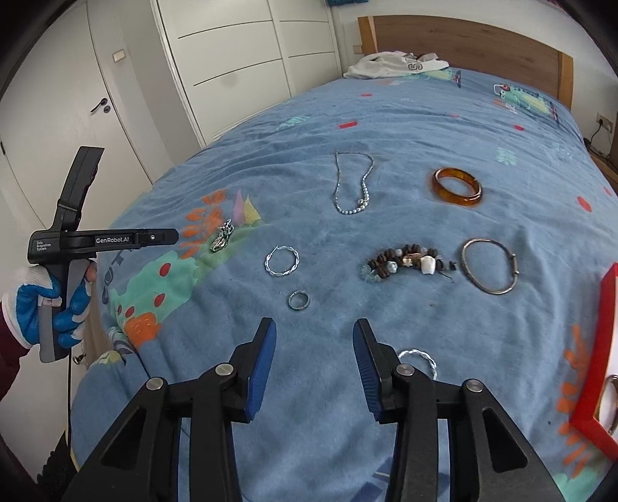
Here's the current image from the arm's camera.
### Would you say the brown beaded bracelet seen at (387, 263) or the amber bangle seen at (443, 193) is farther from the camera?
The amber bangle.

